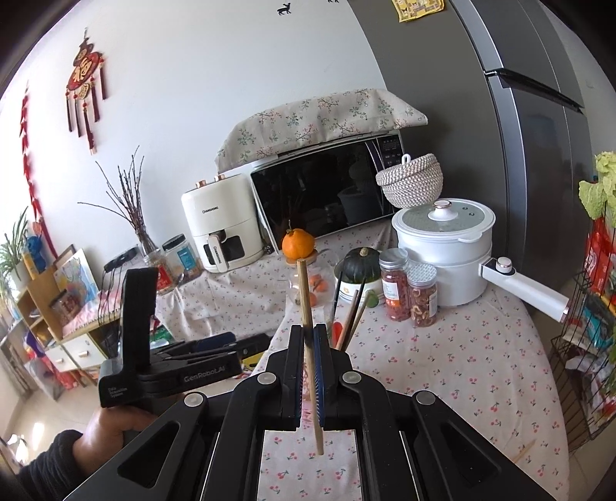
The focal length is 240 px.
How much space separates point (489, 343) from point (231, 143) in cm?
71.9

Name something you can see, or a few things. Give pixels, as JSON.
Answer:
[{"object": "chopstick", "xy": [308, 328]}]

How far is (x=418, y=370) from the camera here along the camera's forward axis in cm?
36.0

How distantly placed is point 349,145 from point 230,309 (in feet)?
2.09

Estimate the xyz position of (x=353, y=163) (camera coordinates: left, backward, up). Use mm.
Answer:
(-122, -612, 302)

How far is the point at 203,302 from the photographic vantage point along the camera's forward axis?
74.5 centimetres

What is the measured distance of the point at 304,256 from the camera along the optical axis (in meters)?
0.57

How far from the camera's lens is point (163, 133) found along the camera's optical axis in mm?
718

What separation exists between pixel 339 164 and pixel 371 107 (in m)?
0.20

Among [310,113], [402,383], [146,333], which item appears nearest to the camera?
[146,333]

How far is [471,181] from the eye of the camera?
0.57m

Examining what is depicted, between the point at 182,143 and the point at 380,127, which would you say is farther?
the point at 182,143

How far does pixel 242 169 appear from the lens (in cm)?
71.9

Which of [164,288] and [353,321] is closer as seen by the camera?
[353,321]

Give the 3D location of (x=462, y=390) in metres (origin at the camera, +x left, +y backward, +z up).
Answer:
(-0.247, -0.290, -0.192)

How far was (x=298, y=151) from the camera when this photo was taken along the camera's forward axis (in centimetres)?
58.0

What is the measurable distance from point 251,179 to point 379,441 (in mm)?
639

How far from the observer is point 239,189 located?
68.9 cm
